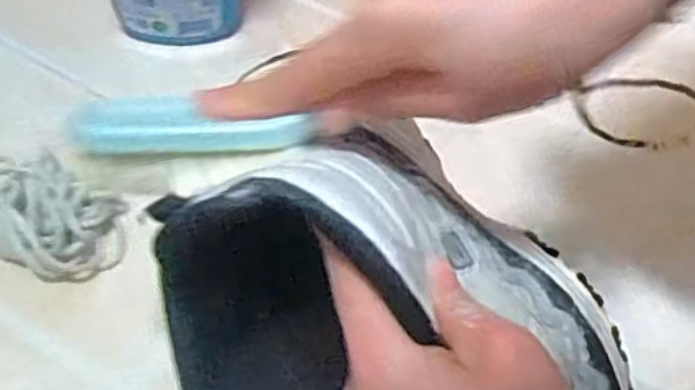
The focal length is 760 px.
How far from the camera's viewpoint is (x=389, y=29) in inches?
9.27

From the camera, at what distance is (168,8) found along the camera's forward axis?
0.518 meters

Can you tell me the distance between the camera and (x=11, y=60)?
53.6 cm

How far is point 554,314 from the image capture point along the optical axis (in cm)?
32.7

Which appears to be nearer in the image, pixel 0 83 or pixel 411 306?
pixel 411 306

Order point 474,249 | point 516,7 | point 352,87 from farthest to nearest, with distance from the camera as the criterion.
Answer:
1. point 474,249
2. point 352,87
3. point 516,7

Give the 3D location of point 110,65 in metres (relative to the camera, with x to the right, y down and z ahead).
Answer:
(-0.168, -0.092, 0.540)

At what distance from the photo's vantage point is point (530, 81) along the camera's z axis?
238 mm

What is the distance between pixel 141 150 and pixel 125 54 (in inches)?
12.04

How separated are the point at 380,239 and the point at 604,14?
0.097 m

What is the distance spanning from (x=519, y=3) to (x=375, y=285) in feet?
0.319

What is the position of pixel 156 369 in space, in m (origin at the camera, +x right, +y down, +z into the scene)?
(-0.108, 0.099, 0.431)

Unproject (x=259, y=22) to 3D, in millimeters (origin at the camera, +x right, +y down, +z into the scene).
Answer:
(-65, -128, 565)

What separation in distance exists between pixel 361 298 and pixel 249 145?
0.069 metres

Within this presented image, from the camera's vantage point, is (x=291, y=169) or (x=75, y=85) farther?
(x=75, y=85)

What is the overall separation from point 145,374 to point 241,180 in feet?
0.744

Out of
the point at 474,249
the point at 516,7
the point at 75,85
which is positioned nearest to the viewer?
the point at 516,7

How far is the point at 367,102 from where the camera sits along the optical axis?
0.852 ft

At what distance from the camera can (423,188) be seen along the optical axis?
0.301 m

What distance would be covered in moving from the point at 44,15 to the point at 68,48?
3.4 centimetres

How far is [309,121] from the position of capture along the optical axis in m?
0.269

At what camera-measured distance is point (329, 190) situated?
0.250 m

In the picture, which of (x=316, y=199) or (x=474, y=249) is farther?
(x=474, y=249)
